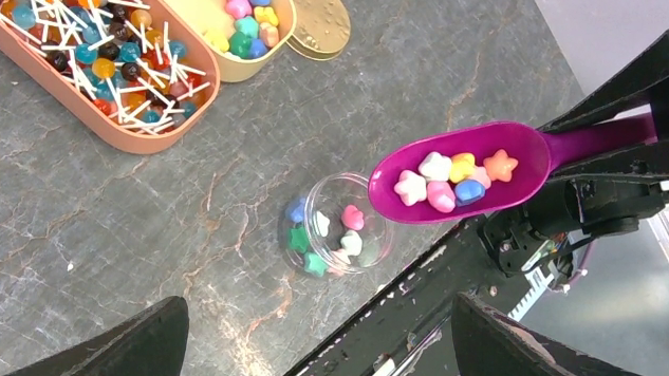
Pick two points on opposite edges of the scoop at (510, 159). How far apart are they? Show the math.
Real span ≈ 5.5 cm
Endpoints: (502, 122), (520, 202)
Span in pixels = √((520 - 502)² + (202 - 122)²) = 82 px
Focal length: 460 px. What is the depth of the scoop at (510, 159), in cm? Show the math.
Depth = focal length × real span / span in pixels = 460 × 5.5 / 82 = 30.9 cm
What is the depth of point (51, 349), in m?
0.300
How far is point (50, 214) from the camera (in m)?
0.315
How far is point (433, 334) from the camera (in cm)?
45.9
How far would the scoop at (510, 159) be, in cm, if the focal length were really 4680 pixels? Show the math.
Depth = focal length × real span / span in pixels = 4680 × 5.5 / 82 = 313.9 cm
